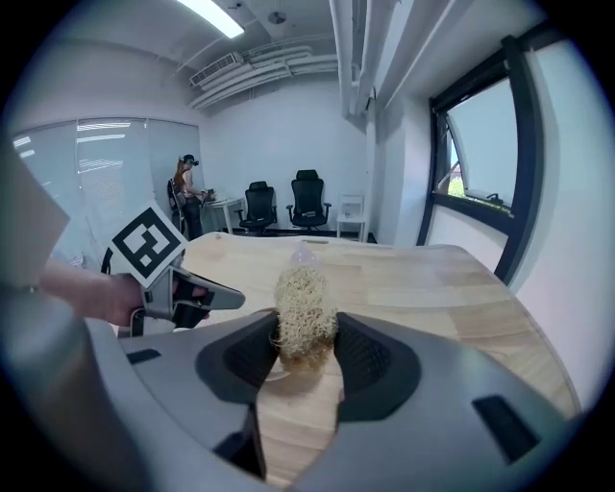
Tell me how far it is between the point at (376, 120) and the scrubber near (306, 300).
236 cm

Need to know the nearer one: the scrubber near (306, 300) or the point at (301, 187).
the scrubber near (306, 300)

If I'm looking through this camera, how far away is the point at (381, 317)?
25 cm

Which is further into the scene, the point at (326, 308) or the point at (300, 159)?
the point at (300, 159)

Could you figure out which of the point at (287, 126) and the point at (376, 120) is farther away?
the point at (287, 126)

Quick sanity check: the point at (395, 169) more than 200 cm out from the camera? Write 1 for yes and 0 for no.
0

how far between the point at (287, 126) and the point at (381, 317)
279 cm

